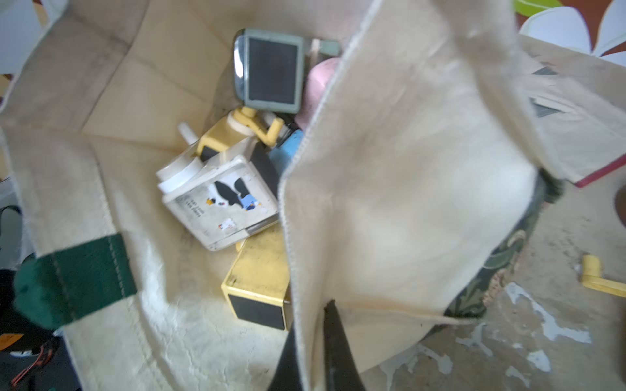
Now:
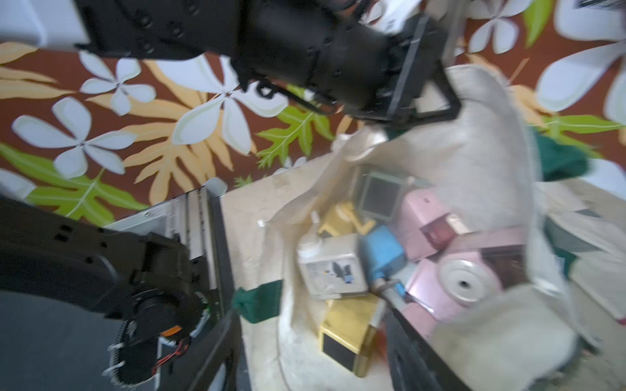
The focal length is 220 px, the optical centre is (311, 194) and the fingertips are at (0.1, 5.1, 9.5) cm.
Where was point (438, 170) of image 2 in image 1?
[350, 18]
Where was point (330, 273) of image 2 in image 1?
[218, 202]
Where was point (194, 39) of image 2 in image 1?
out of view
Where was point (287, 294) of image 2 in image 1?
[145, 254]
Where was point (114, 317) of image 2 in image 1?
out of view
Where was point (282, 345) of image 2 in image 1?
[163, 334]
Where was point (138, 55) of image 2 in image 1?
out of view
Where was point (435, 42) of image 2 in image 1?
out of view
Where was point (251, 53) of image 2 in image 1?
out of view
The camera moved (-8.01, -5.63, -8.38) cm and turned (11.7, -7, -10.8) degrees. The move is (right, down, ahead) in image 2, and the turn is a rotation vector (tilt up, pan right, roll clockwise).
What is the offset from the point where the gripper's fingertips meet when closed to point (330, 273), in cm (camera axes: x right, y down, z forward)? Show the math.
In image 1: (218, 202)
Lens distortion: small
Corrected for the turn = (218, 202) rotated by (-11.7, 7, 10.8) degrees = (243, 231)
Disparity in x = 243 - 330 = -87 px
Pixels from centre = 243 - 311 = -68 px
Depth = (focal length * move right - pixels from centre * move ahead) / disparity = (220 * (-8.01) - (-68) * (-8.38)) / (-87) = (-1762.2 - 569.84) / (-87) = -2332.04 / (-87) = 26.8 cm
Right of the camera: about 2.3 cm
Down from the camera: about 8.9 cm
From the fingertips = (right, down, depth) - fingertips = (2.3, 8.9, 26.8) - (0.1, 5.1, 9.5) = (2.2, 3.8, 17.3) cm
Between the fingers? no
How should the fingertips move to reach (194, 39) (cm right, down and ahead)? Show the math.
In image 1: out of view, so can't triangulate
Depth: about 12.4 cm
Right of the camera: about -6.6 cm
Down from the camera: about -8.2 cm
From the fingertips = (right, down, depth) - fingertips = (-6.6, -8.2, 12.4) - (0.1, 5.1, 9.5) = (-6.7, -13.3, 2.9) cm
Between the fingers? no
